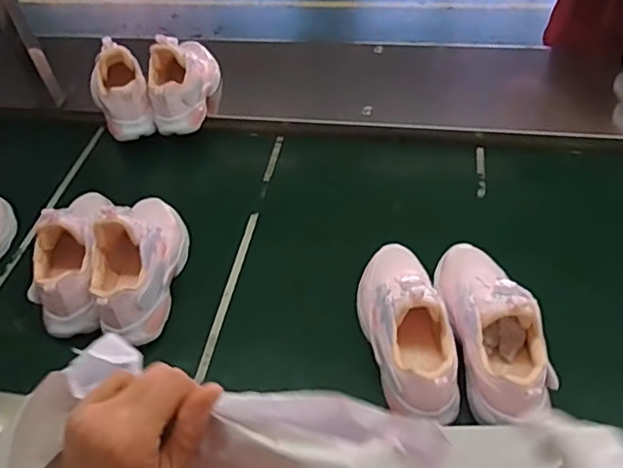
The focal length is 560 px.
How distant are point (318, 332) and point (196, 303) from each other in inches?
11.84

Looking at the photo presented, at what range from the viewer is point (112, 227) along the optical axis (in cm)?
65.7

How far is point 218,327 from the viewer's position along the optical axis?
0.685 m

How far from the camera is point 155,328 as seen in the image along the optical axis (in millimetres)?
666

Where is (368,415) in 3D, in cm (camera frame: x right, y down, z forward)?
(3.3, 10.6, 32.8)

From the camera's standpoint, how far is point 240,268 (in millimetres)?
746

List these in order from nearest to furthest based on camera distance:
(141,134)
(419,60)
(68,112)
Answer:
(141,134)
(68,112)
(419,60)

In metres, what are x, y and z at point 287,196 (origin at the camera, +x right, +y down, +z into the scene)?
(-0.035, -0.055, 0.826)

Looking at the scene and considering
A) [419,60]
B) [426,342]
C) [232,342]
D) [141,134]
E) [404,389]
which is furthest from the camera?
[419,60]

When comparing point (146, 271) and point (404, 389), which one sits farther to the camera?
point (146, 271)

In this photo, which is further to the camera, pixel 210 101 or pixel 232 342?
pixel 210 101

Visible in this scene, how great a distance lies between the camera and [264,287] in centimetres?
72.4

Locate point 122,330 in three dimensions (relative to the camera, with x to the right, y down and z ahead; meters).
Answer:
(-0.214, 0.109, 0.641)

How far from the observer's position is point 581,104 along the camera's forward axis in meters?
1.018

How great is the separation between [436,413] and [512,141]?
1.574 feet

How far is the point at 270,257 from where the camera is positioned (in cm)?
75.7

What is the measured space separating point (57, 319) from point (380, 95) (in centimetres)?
86.9

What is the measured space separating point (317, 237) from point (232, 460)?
477 mm

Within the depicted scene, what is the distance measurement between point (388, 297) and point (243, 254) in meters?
0.236

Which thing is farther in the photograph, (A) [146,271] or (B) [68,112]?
(B) [68,112]

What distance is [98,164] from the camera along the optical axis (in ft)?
3.070

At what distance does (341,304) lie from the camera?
27.06 inches

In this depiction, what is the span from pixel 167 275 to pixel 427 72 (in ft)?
2.617
